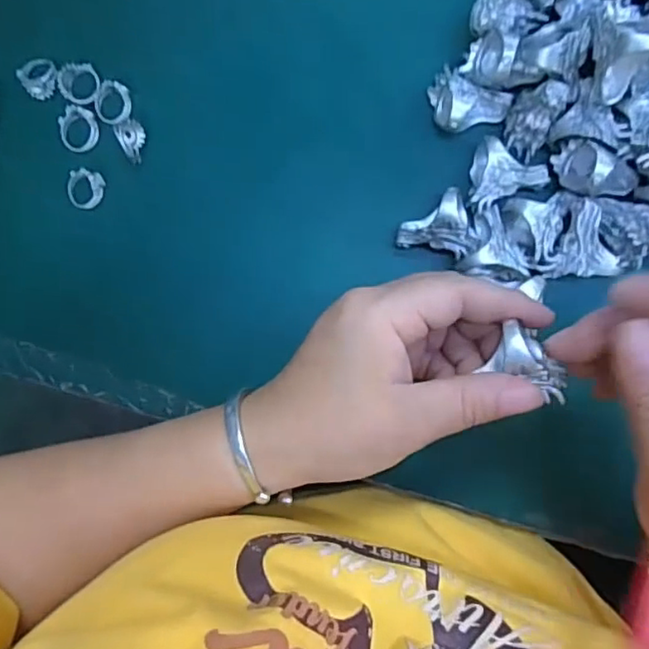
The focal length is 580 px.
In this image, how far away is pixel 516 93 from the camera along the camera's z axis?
29.6 centimetres

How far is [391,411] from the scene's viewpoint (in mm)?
220

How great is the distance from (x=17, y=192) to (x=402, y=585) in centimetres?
29.5

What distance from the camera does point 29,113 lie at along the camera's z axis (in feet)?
1.07

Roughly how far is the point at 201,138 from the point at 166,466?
18.3 centimetres

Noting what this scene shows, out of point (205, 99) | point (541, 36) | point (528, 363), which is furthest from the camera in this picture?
point (205, 99)

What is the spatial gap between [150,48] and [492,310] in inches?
9.44

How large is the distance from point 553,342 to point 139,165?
9.23 inches

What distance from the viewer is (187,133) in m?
0.33

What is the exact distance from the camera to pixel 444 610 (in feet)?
0.70

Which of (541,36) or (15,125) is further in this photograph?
(15,125)

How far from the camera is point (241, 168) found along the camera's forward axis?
324 mm

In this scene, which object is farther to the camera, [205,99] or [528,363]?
[205,99]

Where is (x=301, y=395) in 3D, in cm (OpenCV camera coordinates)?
(-1.0, 2.8, 22.4)

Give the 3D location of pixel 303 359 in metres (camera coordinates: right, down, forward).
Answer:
(-0.009, 0.014, 0.230)

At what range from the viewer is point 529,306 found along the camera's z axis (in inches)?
9.32

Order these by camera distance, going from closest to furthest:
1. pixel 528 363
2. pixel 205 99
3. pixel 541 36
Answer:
pixel 528 363, pixel 541 36, pixel 205 99

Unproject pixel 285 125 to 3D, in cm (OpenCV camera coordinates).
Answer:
(-2.3, -10.9, 32.2)

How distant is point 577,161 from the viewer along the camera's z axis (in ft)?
0.97

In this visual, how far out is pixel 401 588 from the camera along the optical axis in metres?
0.21

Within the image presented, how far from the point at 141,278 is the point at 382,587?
0.21m

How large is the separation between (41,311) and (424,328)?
0.758 feet
